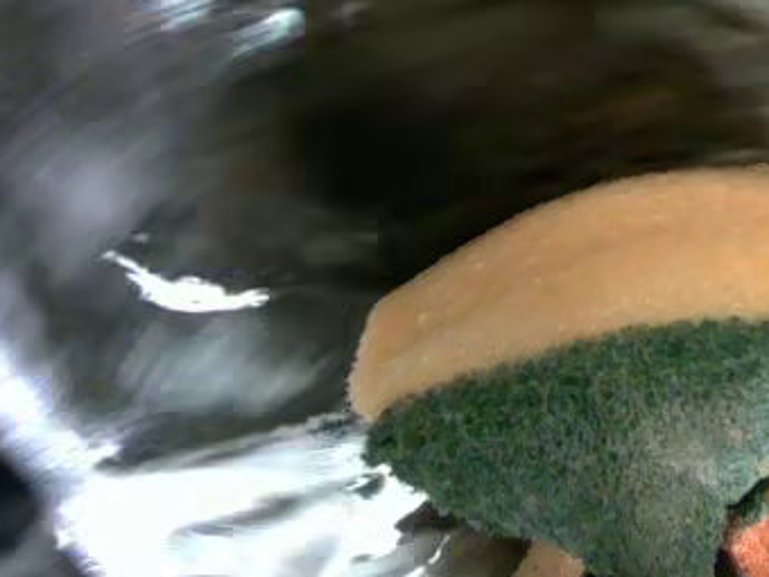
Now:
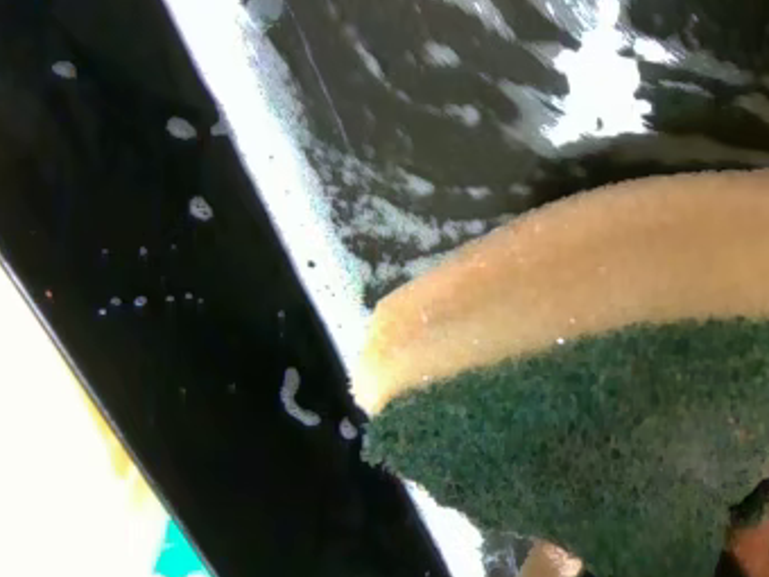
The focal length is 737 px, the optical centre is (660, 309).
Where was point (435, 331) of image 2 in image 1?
moved
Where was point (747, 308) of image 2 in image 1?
moved
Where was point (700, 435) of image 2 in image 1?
moved
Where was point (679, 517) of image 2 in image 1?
moved
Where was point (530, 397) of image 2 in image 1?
moved
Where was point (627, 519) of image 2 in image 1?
moved
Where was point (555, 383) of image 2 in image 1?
moved
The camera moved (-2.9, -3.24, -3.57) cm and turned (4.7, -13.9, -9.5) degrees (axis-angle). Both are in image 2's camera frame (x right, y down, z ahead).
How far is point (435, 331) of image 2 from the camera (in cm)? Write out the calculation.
Match in image 1: it moved, so can't triangulate
Depth by eye ≈ 7.8 cm
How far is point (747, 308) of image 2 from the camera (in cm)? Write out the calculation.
Match in image 1: it moved, so can't triangulate
Depth by eye ≈ 7.5 cm
